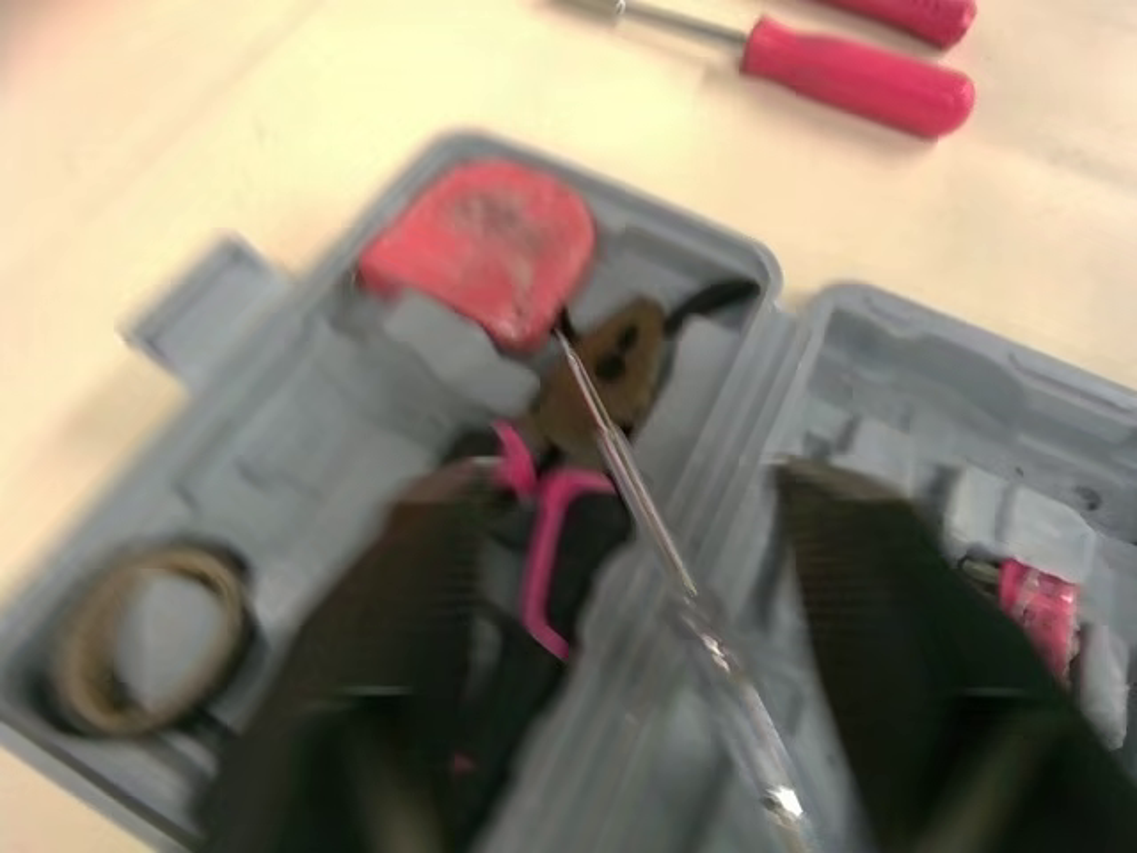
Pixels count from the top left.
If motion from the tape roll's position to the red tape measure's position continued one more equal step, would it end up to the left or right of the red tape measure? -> Right
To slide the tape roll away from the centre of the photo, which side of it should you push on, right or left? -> Right
